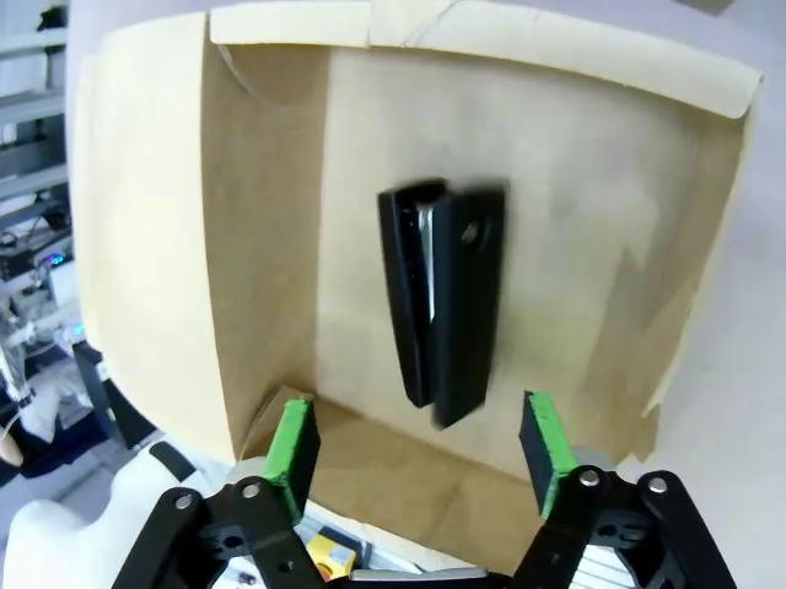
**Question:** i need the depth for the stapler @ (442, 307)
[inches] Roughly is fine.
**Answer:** roughly 8 inches

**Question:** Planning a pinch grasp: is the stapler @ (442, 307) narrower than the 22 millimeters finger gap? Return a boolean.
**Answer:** false

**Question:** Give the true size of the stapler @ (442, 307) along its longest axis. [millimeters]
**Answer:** roughly 129 millimeters

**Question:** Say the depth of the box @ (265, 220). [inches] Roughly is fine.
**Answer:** roughly 8 inches

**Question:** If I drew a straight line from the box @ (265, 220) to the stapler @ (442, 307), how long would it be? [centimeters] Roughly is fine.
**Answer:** roughly 10 centimeters

